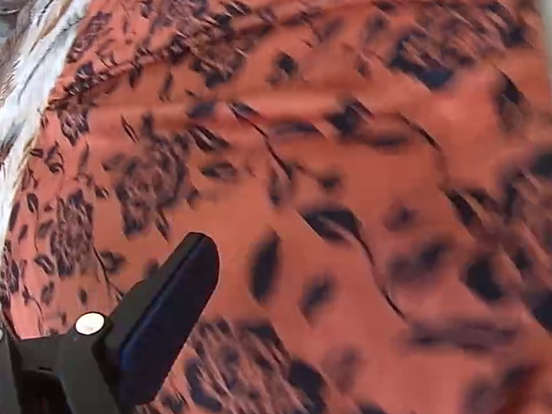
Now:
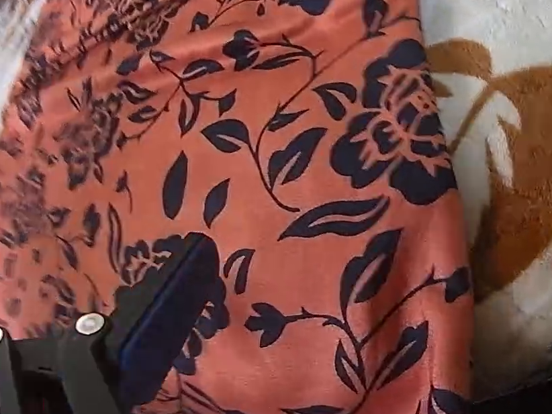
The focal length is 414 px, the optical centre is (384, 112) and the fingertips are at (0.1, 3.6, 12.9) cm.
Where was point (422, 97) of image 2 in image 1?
out of view
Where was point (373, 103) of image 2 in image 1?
[510, 216]
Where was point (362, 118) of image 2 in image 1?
[498, 233]
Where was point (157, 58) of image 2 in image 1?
[240, 111]
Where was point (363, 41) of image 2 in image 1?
[498, 139]
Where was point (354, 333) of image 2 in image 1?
out of view
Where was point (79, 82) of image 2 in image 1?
[137, 113]
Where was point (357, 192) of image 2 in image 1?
[488, 314]
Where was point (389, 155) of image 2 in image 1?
[528, 281]
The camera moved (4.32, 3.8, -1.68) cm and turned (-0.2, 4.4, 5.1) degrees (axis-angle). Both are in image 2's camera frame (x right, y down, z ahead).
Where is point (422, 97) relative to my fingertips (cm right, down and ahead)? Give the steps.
Match in image 1: out of view, so can't triangulate
Depth ~ 15.7 cm
Right of the camera = (x - centre x) * depth / focal length = (422 - 384) * 15.7 / 414 = 1.4 cm
Down from the camera = (y - centre y) * depth / focal length = (97 - 112) * 15.7 / 414 = -0.6 cm
From the fingertips = (right, down, depth) - fingertips = (1.4, -0.6, 15.7) - (0.1, 3.6, 12.9) = (1.3, -4.2, 2.8) cm
Between the fingers? no
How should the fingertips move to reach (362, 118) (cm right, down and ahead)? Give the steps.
Match in image 1: (498, 233)
Lens distortion: small
With the camera's turn undone = (498, 233) rotated by (0.2, -4.4, -5.1) degrees = (474, 220)
Shift in x = 474 - 362 = 112 px
Pixels from centre = 474 - 384 = 90 px
Depth = (focal length * move right - pixels from centre * move ahead) / shift = (414 * 4.32 - 90 * (-1.68)) / 112 = (1788.48 - (-151.2)) / 112 = 1939.68 / 112 = 17.3 cm
Right of the camera = (x - centre x) * depth / focal length = (362 - 384) * 17.3 / 414 = -0.9 cm
Down from the camera = (y - centre y) * depth / focal length = (118 - 112) * 17.3 / 414 = 0.3 cm
From the fingertips = (right, down, depth) - fingertips = (-0.9, 0.3, 17.3) - (0.1, 3.6, 12.9) = (-1.0, -3.3, 4.4) cm
Between the fingers? no
